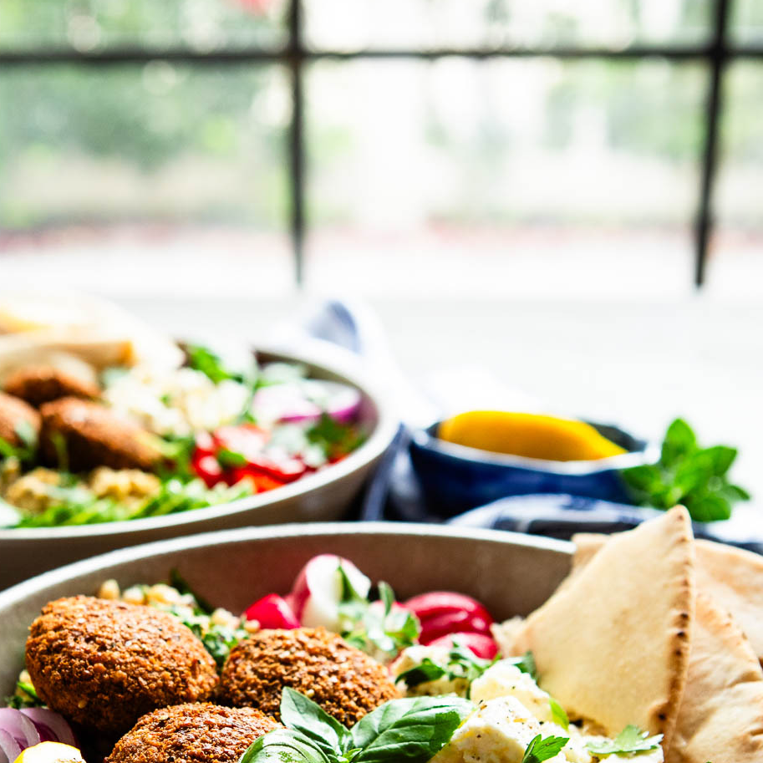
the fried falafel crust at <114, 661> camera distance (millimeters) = 521
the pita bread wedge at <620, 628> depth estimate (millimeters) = 540
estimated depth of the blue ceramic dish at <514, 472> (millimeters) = 675
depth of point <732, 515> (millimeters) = 652
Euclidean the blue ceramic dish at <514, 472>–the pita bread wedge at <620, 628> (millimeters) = 145
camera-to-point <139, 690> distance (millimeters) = 517
